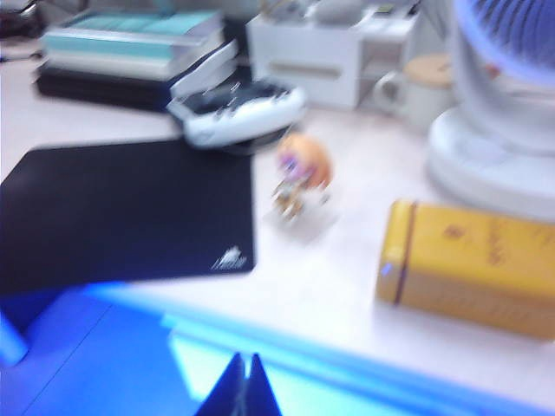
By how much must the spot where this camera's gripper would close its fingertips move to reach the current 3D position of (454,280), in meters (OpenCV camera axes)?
(0.134, 0.017, 0.193)

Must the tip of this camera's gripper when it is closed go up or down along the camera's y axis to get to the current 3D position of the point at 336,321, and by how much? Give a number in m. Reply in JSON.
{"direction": "down", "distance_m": 0.058}

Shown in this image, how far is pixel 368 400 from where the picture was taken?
314 millimetres

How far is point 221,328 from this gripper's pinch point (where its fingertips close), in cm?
26.6

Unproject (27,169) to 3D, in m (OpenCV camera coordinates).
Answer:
(-0.335, -0.049, 0.519)

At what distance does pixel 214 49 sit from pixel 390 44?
0.326m

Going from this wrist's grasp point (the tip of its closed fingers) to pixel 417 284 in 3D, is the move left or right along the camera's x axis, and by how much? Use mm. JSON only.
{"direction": "right", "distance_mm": 112}

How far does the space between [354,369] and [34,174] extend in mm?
457

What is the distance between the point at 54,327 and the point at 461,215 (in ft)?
4.260

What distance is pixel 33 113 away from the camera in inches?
25.94

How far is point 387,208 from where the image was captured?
0.435m

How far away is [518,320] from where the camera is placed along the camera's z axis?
29.1 centimetres

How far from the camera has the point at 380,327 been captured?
320 mm

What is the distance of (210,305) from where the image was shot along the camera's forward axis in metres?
0.344

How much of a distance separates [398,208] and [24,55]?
3.126 feet

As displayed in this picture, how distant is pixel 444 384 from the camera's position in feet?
0.941

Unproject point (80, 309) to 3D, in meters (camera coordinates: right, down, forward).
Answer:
(-0.653, 0.333, 1.279)

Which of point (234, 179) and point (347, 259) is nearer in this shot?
point (347, 259)

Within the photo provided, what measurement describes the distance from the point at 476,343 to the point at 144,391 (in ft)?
3.294

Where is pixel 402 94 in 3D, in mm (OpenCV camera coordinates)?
(170, -159, 558)

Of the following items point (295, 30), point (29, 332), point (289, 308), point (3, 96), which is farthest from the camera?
point (29, 332)

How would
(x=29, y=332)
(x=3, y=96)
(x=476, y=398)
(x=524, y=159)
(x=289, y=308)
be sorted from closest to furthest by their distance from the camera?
(x=476, y=398)
(x=289, y=308)
(x=524, y=159)
(x=3, y=96)
(x=29, y=332)

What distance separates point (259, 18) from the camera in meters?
0.604

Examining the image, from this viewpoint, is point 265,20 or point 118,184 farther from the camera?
point 265,20

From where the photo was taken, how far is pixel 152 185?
18.87 inches

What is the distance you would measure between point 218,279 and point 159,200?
0.144 m
